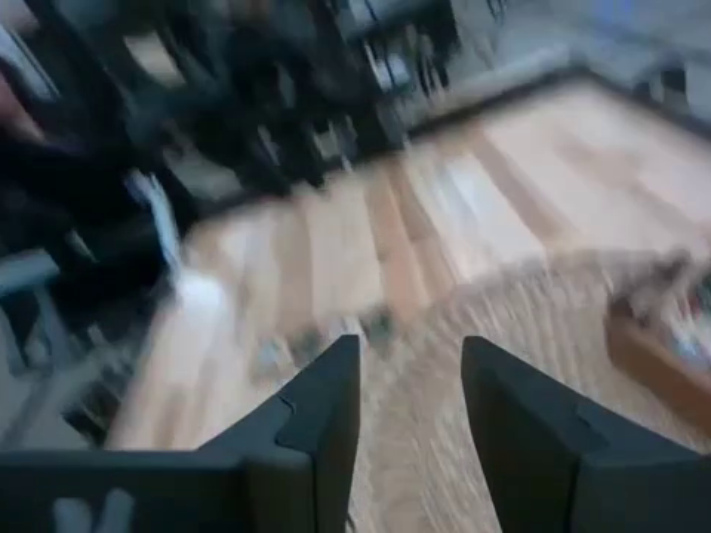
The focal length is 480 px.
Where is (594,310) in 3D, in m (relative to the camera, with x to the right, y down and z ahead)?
(0.206, 0.038, 0.406)

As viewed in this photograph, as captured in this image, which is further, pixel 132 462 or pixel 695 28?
pixel 695 28

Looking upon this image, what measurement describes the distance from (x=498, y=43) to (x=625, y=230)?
12.776 ft

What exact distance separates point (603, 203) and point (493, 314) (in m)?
0.197

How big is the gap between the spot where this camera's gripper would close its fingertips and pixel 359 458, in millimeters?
299

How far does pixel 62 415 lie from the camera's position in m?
0.487

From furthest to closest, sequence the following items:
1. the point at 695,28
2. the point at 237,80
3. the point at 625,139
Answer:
1. the point at 695,28
2. the point at 625,139
3. the point at 237,80

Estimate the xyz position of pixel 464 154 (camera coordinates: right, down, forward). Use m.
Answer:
(0.165, -0.169, 0.723)

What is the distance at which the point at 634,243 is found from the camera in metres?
0.453

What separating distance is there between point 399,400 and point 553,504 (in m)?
0.353

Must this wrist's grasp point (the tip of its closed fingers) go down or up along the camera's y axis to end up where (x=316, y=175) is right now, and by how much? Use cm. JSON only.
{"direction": "up", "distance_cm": 9.7}

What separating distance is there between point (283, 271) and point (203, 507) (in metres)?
0.619

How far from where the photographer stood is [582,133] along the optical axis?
64.8cm

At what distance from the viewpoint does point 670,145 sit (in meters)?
0.553

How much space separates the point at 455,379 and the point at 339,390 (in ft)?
1.133

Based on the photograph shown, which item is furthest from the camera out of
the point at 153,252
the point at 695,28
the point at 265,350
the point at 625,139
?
the point at 695,28

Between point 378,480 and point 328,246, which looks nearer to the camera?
point 378,480

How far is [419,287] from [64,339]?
1.333 m

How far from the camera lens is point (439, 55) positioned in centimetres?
167.0

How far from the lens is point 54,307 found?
1.383 metres

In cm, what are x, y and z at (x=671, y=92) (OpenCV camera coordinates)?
(43.5, -24.0, 64.6)

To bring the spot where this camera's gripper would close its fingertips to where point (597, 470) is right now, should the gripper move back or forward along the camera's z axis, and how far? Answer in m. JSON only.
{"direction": "back", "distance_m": 0.055}

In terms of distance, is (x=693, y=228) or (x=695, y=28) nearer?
(x=693, y=228)

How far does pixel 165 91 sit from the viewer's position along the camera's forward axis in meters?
0.322

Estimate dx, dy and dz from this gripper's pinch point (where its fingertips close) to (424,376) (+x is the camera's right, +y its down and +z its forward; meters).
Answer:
(0.047, 0.077, 0.308)

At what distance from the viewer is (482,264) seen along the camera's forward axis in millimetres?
511

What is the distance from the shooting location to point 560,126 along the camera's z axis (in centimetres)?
68.4
